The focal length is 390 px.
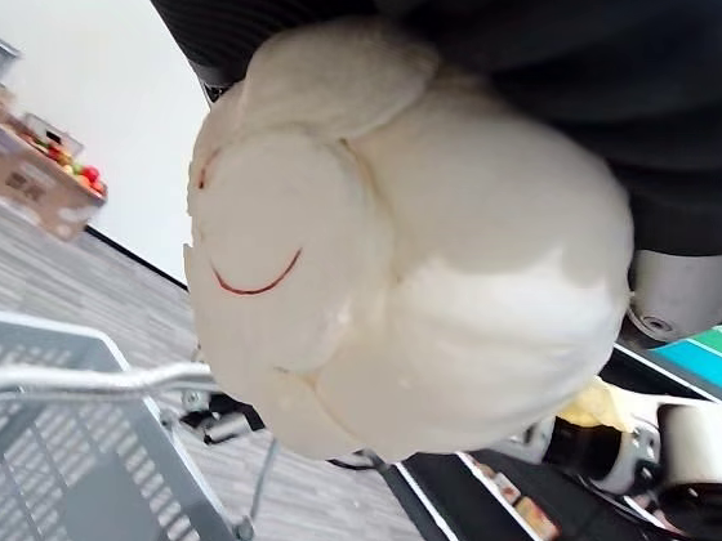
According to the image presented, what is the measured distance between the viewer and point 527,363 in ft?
0.256

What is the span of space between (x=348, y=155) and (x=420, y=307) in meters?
0.034

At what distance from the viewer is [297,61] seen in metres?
0.082

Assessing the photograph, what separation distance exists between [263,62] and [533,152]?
5.9 centimetres

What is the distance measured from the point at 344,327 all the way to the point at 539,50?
0.206ft

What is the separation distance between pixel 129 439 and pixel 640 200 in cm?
41.4

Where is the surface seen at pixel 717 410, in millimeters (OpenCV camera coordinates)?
(250, 98, 267)

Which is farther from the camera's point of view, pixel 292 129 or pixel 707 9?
pixel 292 129

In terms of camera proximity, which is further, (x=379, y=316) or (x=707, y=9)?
(x=379, y=316)

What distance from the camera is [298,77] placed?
0.082 m

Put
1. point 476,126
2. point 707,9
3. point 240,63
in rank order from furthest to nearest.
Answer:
point 240,63, point 476,126, point 707,9

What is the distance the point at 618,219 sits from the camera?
0.079m

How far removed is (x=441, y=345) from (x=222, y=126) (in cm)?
7.4

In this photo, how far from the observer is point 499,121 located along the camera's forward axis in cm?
7.3

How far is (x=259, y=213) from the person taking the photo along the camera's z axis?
0.091 meters

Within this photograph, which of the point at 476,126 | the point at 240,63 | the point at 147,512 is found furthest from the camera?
the point at 147,512

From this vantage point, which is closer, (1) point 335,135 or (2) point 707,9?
(2) point 707,9

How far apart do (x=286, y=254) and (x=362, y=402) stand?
38mm

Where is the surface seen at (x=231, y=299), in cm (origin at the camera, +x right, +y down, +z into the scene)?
(-3.3, 0.8, 10.0)

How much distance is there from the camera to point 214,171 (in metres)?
0.094

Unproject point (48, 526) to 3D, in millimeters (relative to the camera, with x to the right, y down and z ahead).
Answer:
(-271, 222, 335)

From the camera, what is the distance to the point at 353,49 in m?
0.077

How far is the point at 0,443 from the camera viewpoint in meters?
0.354
